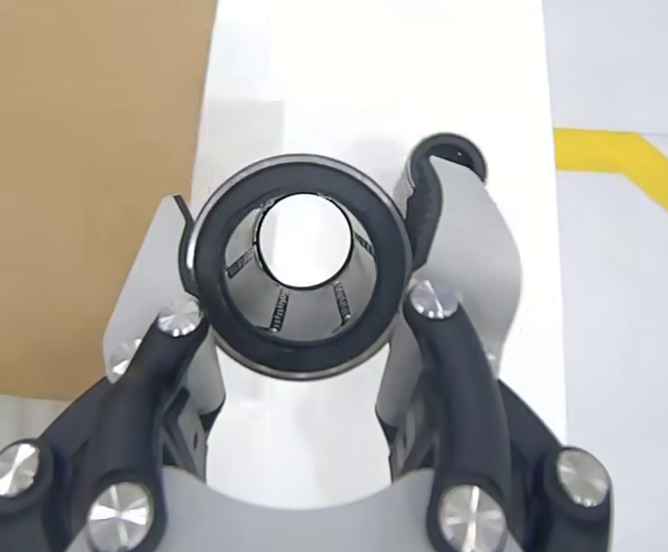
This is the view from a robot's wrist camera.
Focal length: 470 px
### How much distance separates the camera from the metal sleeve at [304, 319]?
0.103 m

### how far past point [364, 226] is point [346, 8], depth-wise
0.280 m

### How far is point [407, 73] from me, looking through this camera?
0.372 m

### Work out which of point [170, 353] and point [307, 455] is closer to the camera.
point [170, 353]

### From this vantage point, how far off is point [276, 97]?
0.375 m

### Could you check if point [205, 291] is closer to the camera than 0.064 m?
no

